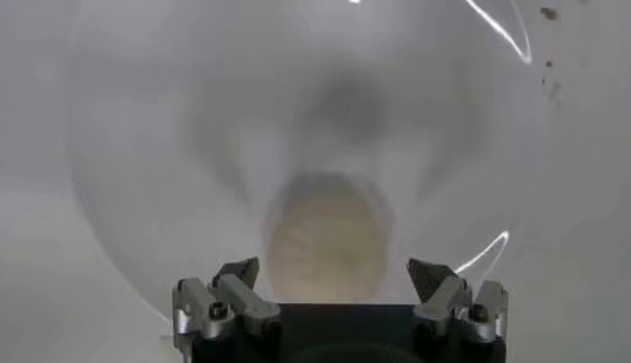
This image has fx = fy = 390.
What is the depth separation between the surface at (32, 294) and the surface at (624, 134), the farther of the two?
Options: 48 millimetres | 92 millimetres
48 millimetres
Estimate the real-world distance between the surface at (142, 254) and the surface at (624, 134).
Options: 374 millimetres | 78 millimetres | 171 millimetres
374 millimetres
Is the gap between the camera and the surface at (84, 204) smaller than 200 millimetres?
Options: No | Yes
No
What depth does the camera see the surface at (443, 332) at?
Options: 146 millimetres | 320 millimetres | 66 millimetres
146 millimetres
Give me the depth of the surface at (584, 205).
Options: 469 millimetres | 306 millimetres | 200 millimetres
306 millimetres
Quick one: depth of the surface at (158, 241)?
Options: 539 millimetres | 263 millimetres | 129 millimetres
263 millimetres
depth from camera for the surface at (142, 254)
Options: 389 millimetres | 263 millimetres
263 millimetres
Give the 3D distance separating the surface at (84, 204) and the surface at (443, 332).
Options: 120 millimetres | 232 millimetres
232 millimetres
